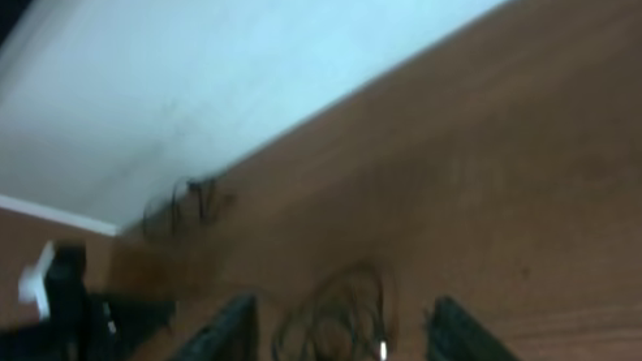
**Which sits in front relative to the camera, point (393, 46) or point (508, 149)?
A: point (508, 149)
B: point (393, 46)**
A: point (508, 149)

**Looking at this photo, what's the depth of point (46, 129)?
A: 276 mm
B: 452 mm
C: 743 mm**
C: 743 mm

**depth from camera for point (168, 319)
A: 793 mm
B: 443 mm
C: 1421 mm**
B: 443 mm

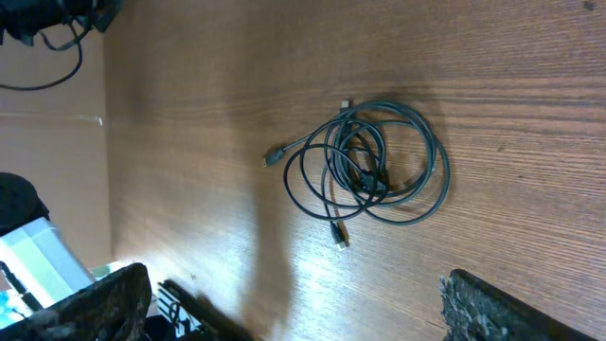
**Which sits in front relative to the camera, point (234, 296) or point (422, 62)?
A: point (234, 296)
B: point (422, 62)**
B: point (422, 62)

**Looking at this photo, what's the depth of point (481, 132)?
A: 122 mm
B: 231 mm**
B: 231 mm

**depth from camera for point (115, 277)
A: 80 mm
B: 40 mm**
A: 80 mm

